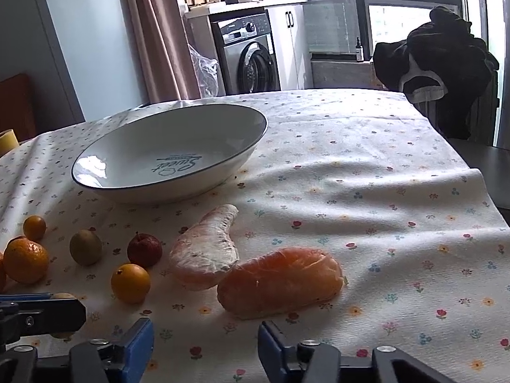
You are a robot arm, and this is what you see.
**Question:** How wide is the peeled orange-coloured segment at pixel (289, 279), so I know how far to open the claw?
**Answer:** approximately 3.6 cm

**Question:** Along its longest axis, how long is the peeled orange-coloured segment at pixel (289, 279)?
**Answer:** approximately 7.4 cm

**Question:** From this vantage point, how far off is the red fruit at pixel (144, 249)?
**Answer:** approximately 24.9 cm

